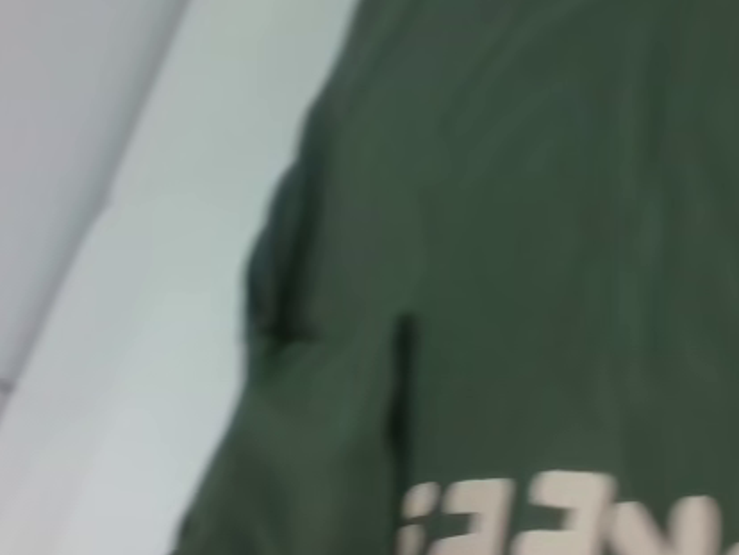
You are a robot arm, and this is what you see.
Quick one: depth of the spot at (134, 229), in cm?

79.9 centimetres.

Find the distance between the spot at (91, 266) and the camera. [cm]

84.0 centimetres.

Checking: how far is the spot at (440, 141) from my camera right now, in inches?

19.7 inches.

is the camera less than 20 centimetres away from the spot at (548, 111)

No.

